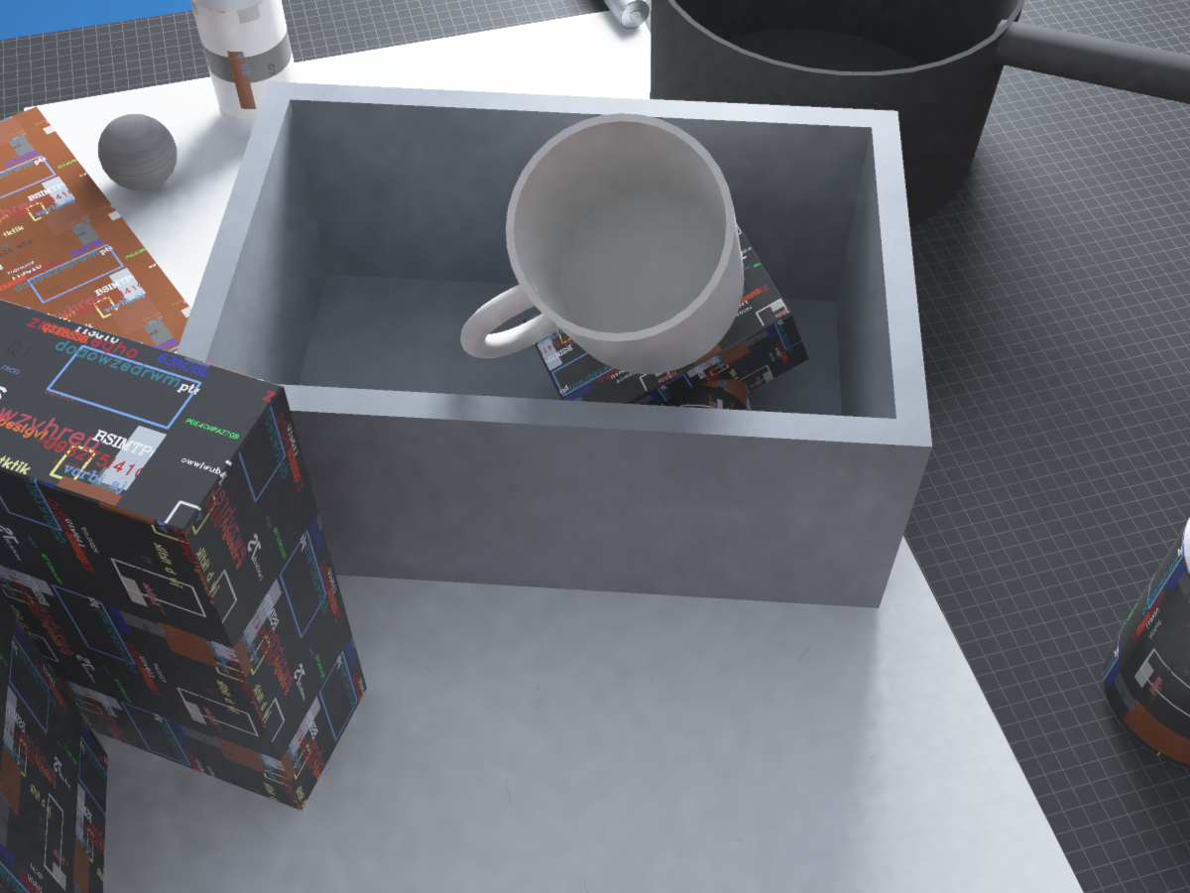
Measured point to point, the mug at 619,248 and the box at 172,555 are 0.271 m apart.
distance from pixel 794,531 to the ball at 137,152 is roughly 0.429 m
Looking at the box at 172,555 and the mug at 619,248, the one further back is the mug.
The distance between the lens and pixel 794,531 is 0.571 m.
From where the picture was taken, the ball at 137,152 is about 0.750 m away.
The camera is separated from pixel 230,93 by 0.784 m.
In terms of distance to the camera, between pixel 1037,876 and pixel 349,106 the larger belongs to pixel 349,106.
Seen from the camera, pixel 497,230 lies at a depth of 0.703 m.
